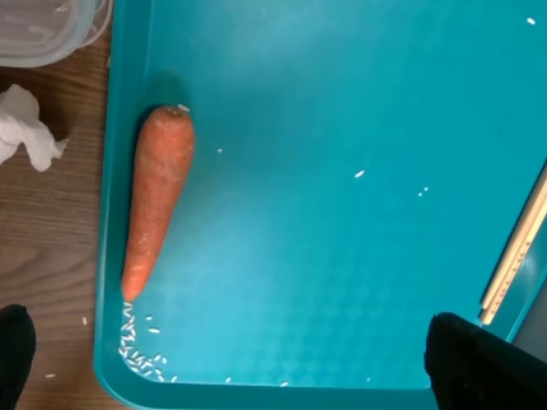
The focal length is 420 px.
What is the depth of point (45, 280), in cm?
26.8
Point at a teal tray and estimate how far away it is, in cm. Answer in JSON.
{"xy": [375, 73], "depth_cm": 23.1}
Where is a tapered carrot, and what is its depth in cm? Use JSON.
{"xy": [167, 141], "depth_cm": 20.7}
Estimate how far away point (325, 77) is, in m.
0.229
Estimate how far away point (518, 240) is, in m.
0.285
